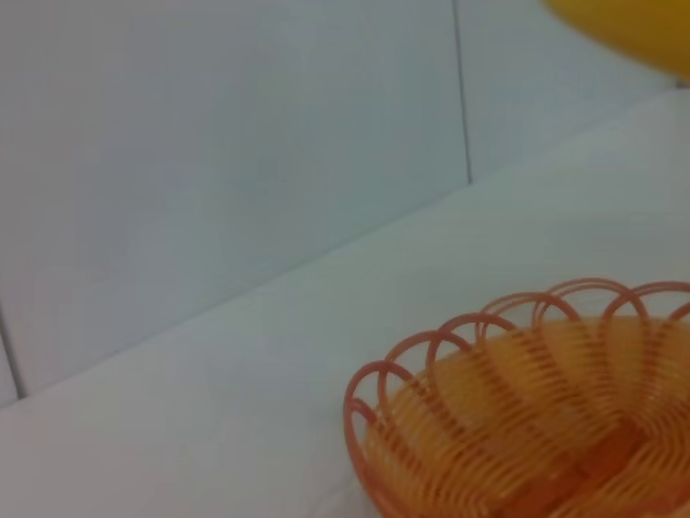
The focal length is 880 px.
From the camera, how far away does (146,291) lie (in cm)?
50.3

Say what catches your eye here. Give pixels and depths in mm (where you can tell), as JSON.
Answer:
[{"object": "basket", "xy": [580, 429], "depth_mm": 342}, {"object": "banana", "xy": [674, 9]}]

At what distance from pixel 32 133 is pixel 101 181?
1.80 inches

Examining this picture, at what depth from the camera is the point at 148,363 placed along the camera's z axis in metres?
0.480

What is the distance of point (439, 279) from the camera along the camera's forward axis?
1.756 feet

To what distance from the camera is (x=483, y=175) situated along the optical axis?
71.6cm

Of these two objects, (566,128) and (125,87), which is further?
(566,128)

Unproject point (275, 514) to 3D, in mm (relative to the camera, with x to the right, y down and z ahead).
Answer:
(-27, 98, 341)

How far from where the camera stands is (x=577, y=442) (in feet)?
1.102

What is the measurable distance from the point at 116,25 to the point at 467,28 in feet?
0.991

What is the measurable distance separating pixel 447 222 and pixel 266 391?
0.244 metres

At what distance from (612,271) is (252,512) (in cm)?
26.9

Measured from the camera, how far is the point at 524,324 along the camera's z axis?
0.457 meters

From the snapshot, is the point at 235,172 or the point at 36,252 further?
the point at 235,172

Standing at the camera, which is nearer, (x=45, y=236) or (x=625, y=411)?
(x=625, y=411)

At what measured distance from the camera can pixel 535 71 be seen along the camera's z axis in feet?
2.434

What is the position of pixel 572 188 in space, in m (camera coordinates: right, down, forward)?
(0.170, -0.053, 0.663)

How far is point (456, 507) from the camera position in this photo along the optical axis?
12.00 inches
